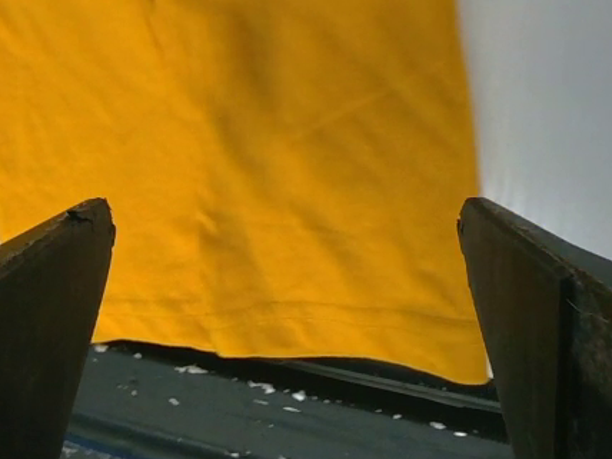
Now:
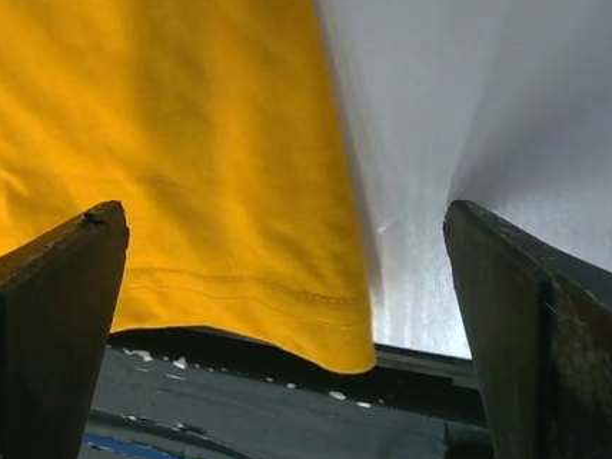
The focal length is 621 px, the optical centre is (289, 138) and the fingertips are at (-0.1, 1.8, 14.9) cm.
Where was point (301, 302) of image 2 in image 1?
[437, 325]
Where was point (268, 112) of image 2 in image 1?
[428, 178]
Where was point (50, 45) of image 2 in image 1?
[270, 121]
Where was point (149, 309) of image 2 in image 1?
[294, 337]
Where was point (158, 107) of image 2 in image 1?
[339, 171]
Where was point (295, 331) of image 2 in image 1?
[428, 350]
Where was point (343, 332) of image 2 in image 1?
[472, 348]
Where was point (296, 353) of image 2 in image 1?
[425, 370]
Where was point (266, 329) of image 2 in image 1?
[399, 352]
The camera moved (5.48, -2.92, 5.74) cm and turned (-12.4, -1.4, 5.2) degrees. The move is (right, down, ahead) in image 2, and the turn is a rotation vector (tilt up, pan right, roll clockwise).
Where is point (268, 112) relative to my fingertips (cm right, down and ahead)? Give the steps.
Match in image 1: (428, 178)
Lens distortion: small
With the camera's turn undone = (428, 178) rotated by (12.4, 1.4, -5.2) degrees = (443, 29)
Shift in x = 443 - 268 = 175 px
Pixels from centre = 443 - 289 = 154 px
Depth = (focal length * move right - pixels from centre * move ahead) / shift = (621 * 5.48 - 154 * 5.74) / 175 = (3403.08 - 883.96) / 175 = 2519.12 / 175 = 14.4 cm
Right of the camera = (x - centre x) * depth / focal length = (268 - 289) * 14.4 / 621 = -0.5 cm
Down from the camera = (y - centre y) * depth / focal length = (112 - 138) * 14.4 / 621 = -0.6 cm
Offset = (right, down, depth) - fingertips = (-0.5, -0.6, 14.4) - (-0.1, 1.8, 14.9) = (-0.4, -2.4, -0.5) cm
Would the fingertips close on that exact spot? no
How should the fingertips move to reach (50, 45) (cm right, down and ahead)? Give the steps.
Match in image 1: (270, 121)
Lens distortion: small
With the camera's turn undone = (270, 121) rotated by (12.4, 1.4, -5.2) degrees = (277, -15)
Shift in x = 277 - 50 = 227 px
Pixels from centre = 277 - 289 = -12 px
Depth = (focal length * move right - pixels from centre * move ahead) / shift = (621 * 5.48 - (-12) * 5.74) / 227 = (3403.08 - (-68.88)) / 227 = 3471.96 / 227 = 15.3 cm
Right of the camera = (x - centre x) * depth / focal length = (50 - 289) * 15.3 / 621 = -5.9 cm
Down from the camera = (y - centre y) * depth / focal length = (45 - 138) * 15.3 / 621 = -2.3 cm
Offset = (right, down, depth) - fingertips = (-5.9, -2.3, 15.3) - (-0.1, 1.8, 14.9) = (-5.8, -4.1, 0.4) cm
Would the fingertips close on that exact spot? no
